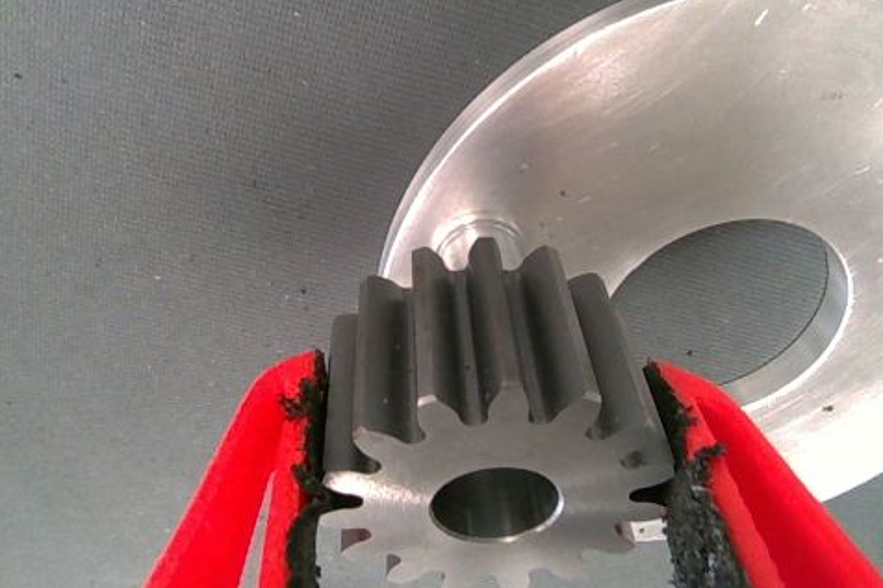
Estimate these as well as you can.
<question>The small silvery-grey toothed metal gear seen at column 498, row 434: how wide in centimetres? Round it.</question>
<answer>4 centimeters</answer>
